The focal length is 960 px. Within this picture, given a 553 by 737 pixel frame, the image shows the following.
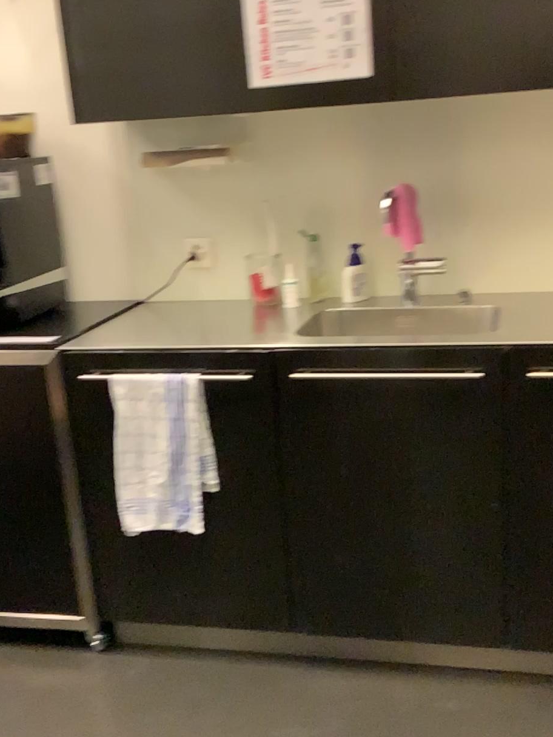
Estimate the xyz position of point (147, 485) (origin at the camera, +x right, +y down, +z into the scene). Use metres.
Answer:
(-0.33, 0.30, 2.46)

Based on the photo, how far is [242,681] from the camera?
2.52 meters

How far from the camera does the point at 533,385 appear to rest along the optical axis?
2.20m

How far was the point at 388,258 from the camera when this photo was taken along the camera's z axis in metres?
2.81

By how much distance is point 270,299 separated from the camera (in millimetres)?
2871

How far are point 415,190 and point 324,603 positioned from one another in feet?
3.88

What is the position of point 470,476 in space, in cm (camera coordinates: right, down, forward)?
(46, 26, 230)

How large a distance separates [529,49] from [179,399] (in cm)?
117

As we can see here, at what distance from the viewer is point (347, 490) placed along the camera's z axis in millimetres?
2384

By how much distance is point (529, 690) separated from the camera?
2.40m

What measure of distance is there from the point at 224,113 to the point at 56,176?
0.67 meters

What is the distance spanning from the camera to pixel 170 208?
116 inches

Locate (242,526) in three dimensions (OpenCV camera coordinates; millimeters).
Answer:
(-87, 410, 2482)

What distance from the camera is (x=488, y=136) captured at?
2672 millimetres

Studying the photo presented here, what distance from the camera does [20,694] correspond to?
253 centimetres

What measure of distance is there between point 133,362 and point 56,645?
3.02 ft

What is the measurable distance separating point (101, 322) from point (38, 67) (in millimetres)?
782
